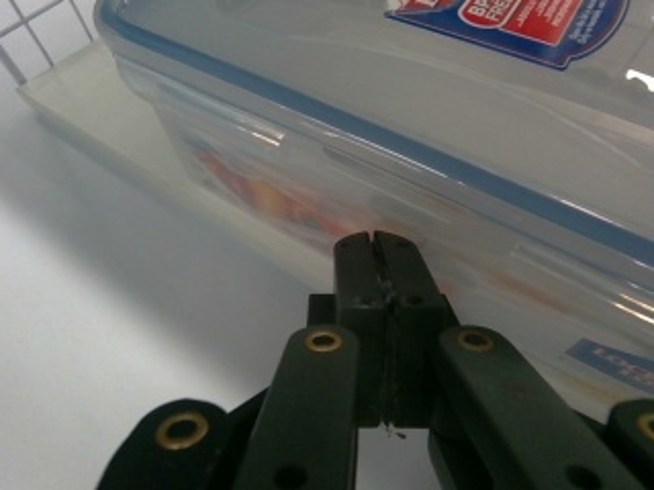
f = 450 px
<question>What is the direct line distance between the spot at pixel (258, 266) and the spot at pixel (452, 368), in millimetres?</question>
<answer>My estimate is 111 millimetres.</answer>
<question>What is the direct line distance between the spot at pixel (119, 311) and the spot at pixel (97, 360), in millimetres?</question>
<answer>My estimate is 18 millimetres.</answer>
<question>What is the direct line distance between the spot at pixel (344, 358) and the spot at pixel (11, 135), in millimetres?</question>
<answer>My estimate is 220 millimetres.</answer>
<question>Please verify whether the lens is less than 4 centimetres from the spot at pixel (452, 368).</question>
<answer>No.</answer>
